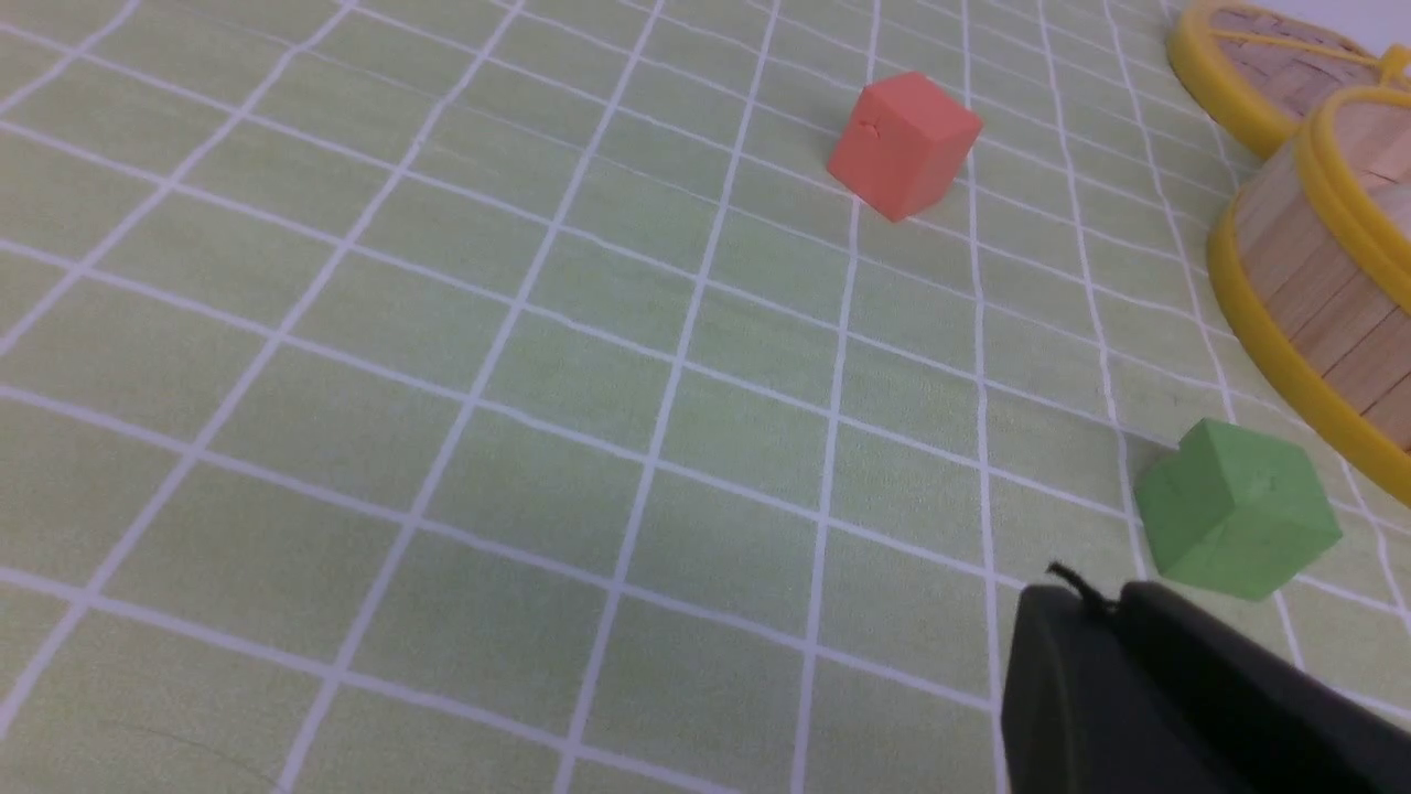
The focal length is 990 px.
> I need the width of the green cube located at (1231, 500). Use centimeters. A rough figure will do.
Best guess: 6cm.
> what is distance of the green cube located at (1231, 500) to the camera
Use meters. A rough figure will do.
Close to 0.28m.
